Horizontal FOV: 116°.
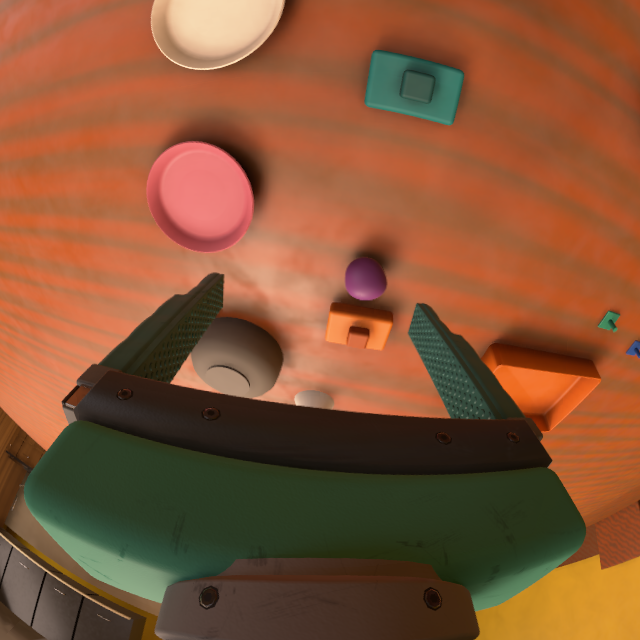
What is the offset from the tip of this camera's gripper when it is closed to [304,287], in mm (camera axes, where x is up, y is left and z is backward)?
(20, 14, -90)

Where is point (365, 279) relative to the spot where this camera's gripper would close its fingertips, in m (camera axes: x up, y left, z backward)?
(0.022, -0.037, -0.040)

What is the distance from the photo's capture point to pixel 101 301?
0.351 meters

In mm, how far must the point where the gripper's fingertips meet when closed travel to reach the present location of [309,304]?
104

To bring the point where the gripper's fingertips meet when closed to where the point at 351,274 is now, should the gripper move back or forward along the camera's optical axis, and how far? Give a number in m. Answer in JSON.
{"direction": "forward", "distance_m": 0.045}

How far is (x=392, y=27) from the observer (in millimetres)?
142

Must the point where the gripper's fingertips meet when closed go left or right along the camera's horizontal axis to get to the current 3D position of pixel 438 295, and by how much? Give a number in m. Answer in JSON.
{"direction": "right", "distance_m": 0.112}

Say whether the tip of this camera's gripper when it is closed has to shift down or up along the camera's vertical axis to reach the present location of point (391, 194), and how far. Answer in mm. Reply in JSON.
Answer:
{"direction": "up", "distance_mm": 87}

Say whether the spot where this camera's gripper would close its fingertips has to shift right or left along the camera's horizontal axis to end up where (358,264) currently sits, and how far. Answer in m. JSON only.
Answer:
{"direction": "right", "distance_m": 0.032}

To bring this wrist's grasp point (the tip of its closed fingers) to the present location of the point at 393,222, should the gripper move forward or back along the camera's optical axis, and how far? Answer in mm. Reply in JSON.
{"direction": "forward", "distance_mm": 35}

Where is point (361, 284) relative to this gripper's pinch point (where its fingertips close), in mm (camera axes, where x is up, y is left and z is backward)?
(18, -34, -41)

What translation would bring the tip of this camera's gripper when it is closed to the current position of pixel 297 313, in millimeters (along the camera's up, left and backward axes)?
(-4, 23, -113)

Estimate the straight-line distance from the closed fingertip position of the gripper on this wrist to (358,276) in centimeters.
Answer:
5.7

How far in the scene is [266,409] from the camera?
0.075 meters

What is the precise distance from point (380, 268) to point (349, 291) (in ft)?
0.105

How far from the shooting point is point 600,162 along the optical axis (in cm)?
16.6

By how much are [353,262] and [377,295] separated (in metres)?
0.034

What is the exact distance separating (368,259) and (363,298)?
3.2cm

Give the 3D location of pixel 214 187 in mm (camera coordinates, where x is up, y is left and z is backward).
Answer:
(108, 86, -232)

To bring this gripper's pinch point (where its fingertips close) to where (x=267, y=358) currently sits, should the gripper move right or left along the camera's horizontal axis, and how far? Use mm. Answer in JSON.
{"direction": "left", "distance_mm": 55}
